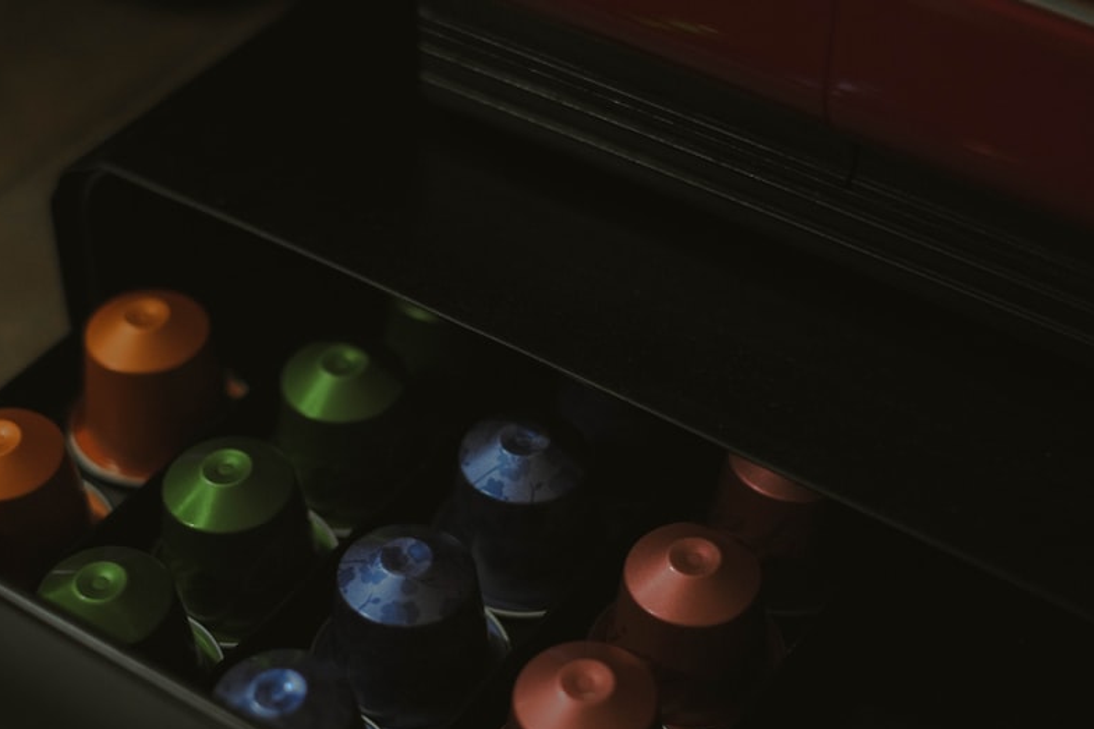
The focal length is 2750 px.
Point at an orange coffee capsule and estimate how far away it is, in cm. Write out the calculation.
Location: (144, 385)
Opposite edges: (114, 482), (173, 292)
Apparent size = sqrt((173 - 114)**2 + (482 - 292)**2) = 199 px
True size ~ 3.8 cm
Distance from the camera = focal length * true size / apparent size = 2750 * 3.8 / 199 = 52.5 cm
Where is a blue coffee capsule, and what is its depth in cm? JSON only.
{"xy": [410, 629], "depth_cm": 48.1}
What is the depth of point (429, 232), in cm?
51.2
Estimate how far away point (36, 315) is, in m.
0.598
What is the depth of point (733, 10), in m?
0.469
